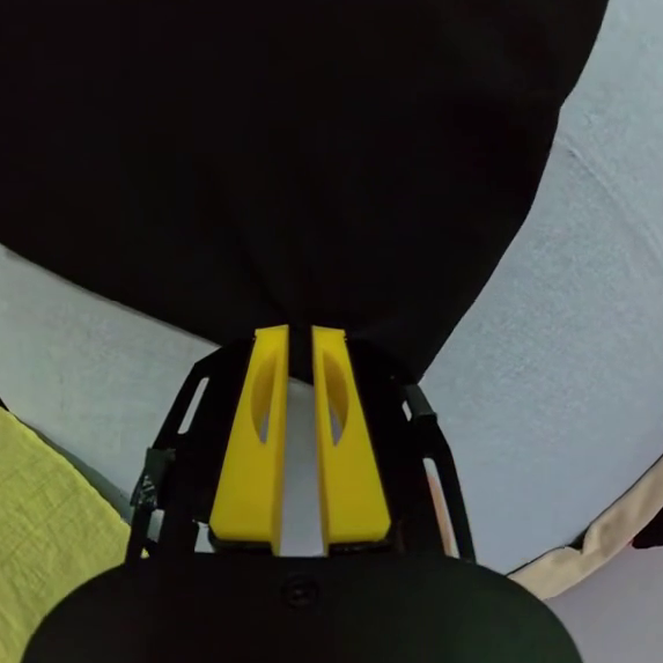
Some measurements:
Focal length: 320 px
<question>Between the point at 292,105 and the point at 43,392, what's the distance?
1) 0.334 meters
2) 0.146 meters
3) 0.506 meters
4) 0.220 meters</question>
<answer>1) 0.334 meters</answer>
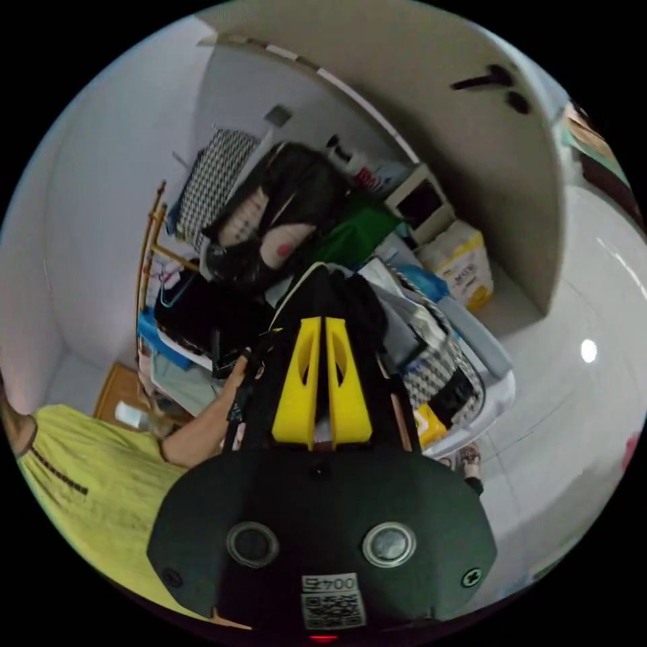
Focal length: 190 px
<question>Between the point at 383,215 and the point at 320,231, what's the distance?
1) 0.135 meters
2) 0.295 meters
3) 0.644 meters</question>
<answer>2) 0.295 meters</answer>
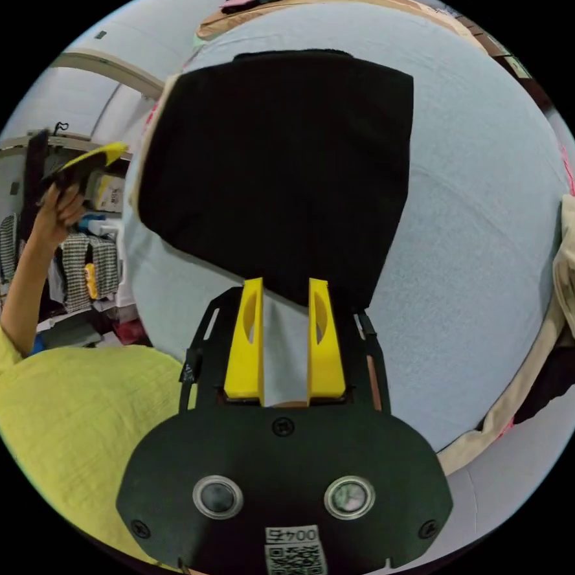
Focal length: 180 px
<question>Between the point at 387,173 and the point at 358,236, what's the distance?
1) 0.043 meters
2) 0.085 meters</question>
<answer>2) 0.085 meters</answer>
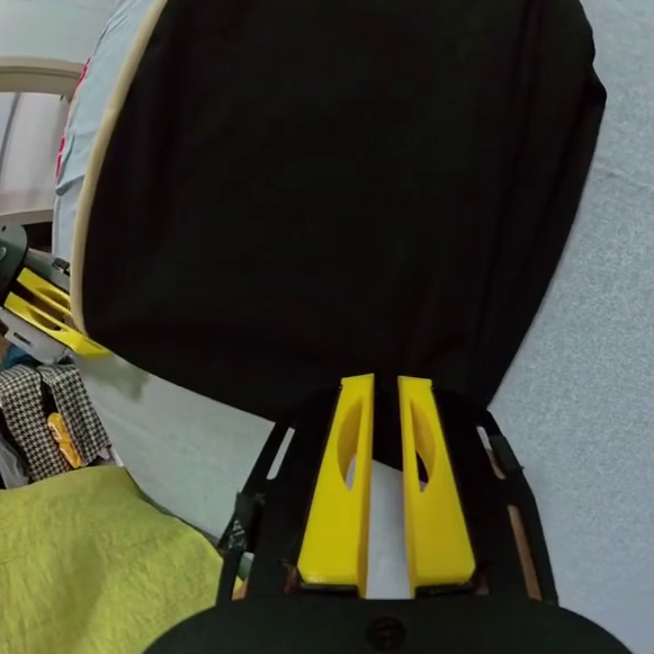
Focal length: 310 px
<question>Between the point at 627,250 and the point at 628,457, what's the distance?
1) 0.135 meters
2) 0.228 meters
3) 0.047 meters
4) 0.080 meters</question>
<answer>1) 0.135 meters</answer>
